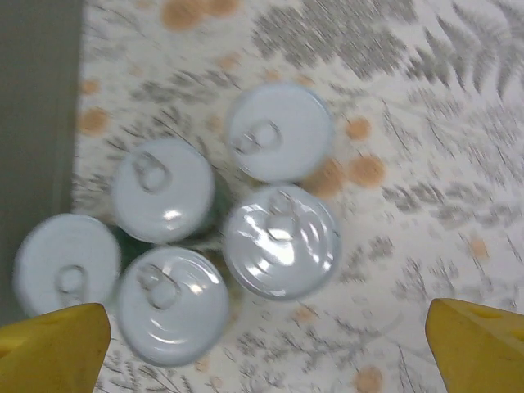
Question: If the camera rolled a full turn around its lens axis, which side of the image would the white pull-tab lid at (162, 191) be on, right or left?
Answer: left

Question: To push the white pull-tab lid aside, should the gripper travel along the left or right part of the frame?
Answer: left

